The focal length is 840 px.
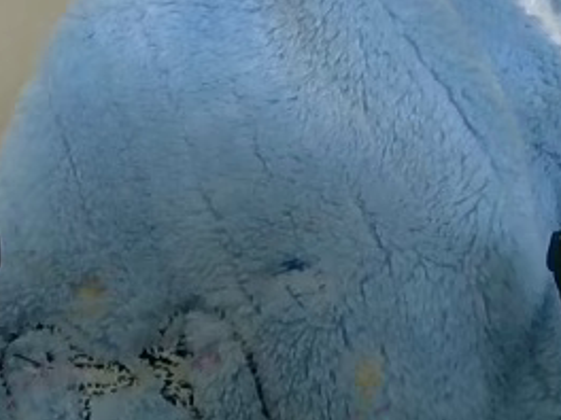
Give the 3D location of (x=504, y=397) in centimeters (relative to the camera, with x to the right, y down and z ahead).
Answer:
(2.9, 2.4, 11.3)

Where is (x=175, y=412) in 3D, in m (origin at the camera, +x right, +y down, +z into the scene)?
(-0.013, 0.026, 0.106)

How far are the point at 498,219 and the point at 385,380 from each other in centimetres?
2.9

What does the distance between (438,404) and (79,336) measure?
0.156 ft

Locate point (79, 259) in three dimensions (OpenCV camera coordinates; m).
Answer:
(-0.029, 0.007, 0.119)

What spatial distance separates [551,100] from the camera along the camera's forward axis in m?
0.137

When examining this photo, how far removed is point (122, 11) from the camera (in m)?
0.146

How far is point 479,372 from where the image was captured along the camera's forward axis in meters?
0.113

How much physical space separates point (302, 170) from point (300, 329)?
27 mm

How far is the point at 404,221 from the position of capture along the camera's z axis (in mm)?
122

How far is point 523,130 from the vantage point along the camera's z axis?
135 millimetres

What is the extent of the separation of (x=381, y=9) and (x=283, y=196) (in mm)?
36

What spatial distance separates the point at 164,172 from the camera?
0.423ft

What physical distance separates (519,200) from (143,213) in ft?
0.177

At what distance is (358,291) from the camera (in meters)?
0.115

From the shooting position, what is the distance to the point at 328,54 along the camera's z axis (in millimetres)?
137

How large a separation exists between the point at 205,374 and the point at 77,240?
0.029 meters

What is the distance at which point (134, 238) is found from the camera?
0.400 feet
